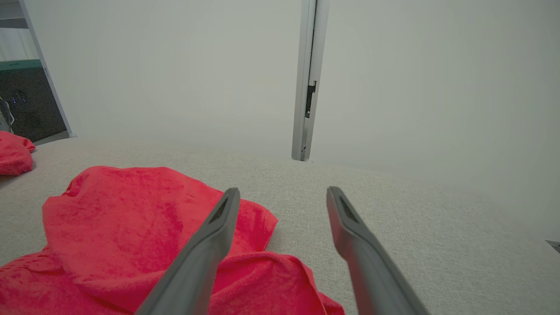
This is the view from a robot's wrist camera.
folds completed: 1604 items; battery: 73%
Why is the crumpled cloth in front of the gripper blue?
It's red, not blue.
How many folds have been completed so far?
So far, 1604 items have been folded.
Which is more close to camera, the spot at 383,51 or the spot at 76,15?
spot at 383,51
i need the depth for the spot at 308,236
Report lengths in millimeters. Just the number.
254
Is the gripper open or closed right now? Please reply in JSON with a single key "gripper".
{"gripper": "open"}
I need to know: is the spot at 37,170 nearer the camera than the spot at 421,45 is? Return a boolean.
True
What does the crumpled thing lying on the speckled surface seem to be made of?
It seems to be made of a soft, slightly fuzzy fabric, perhaps velour or fleece.
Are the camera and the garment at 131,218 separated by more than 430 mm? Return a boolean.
False
